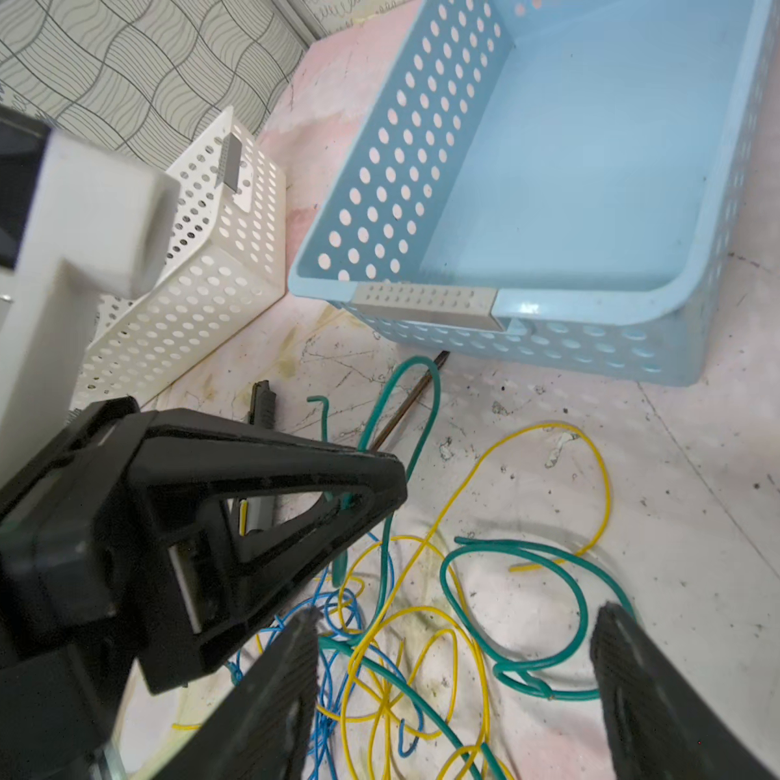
how far to strafe and how far to raise or lower to aim at the blue basket at pixel column 530, row 239
(in mm) Just the number. Use signs: + is right and down. (+46, -40)
Compute the distance along the gripper's forward axis from the finger tips to the blue basket at pixel column 530, row 239. (in mm) Just the number. 217
